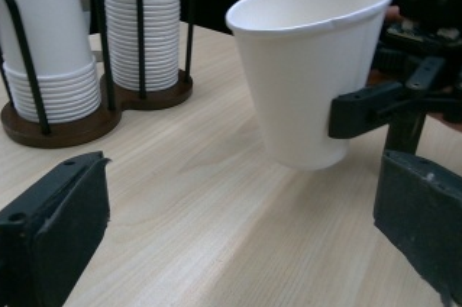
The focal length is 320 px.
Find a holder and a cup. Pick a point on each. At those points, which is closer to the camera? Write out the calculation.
Holder: at (44, 135), depth ≈ 26.2 cm
Cup: at (320, 52), depth ≈ 14.1 cm
Comparison: 14.1 < 26.2
Closer to the camera: cup
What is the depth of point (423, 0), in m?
0.197
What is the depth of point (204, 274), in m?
0.186
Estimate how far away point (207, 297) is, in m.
0.175
